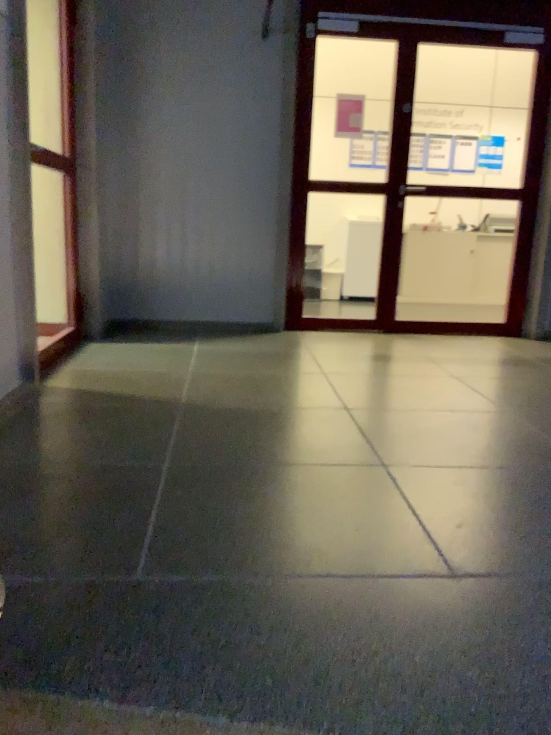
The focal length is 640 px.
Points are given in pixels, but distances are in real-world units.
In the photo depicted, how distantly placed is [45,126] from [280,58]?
1623 millimetres

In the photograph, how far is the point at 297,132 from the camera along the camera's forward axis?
438 centimetres

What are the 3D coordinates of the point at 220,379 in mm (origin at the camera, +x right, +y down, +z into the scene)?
(-278, 62, 3220)

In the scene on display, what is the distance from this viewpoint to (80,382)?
304 centimetres

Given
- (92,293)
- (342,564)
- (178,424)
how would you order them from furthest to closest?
(92,293) > (178,424) > (342,564)

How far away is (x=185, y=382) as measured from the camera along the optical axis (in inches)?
123

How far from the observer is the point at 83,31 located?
3717 mm

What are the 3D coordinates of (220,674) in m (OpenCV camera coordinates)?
(-0.10, 0.53, 1.11)

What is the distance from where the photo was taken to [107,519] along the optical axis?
166cm

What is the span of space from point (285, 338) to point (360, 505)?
273cm

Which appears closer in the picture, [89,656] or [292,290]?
[89,656]

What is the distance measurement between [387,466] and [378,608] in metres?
0.84

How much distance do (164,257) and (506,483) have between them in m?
3.20

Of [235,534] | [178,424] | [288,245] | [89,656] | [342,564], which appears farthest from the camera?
[288,245]

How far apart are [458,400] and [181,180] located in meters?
2.58

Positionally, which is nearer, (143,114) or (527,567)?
(527,567)

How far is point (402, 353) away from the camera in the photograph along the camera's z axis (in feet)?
13.5

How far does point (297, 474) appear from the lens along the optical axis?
2028 millimetres

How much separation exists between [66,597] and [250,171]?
3.67m

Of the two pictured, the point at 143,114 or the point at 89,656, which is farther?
the point at 143,114

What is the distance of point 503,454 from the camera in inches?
89.4

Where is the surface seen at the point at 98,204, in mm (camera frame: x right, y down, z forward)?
(-1206, -1112, 4332)

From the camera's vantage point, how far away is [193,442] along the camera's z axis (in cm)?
227
